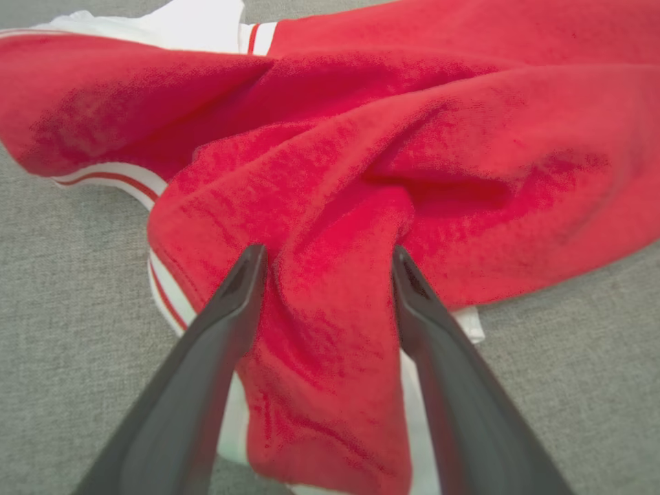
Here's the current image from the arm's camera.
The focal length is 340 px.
Need depth of the red cloth seen at (425, 137) from the camera. (Unit: inches) Reply in plain English.
Answer:
4.2 inches or so.
Judging from the image, how far is the spot at (37, 454) from the red cloth seen at (425, 137), in inches? Reply in plain English.
Answer:
It's about 6.5 inches.
Let me check the distance from the spot at (405, 228) to the spot at (376, 83). (Unit: inches) Reply in plain English.
Answer:
Estimated: 2.2 inches.
Looking at this photo, is the spot at (134, 203) or the spot at (271, 180) farther from where the picture was taken? Reply in plain English.
Answer:
The spot at (134, 203) is further away.
Let me know the depth of the spot at (405, 228). (Unit: inches) Reply in plain English.
Answer:
I'd say 4.5 inches.
